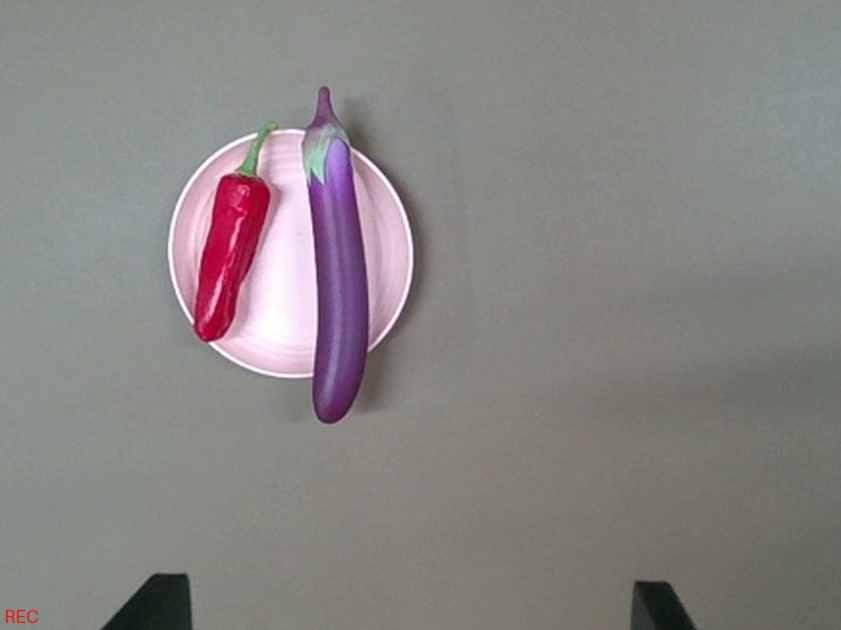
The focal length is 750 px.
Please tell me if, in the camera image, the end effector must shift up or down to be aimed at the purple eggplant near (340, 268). Up.
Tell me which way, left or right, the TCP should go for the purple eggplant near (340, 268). Left.
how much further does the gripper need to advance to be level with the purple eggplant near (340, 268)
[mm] 394 millimetres.
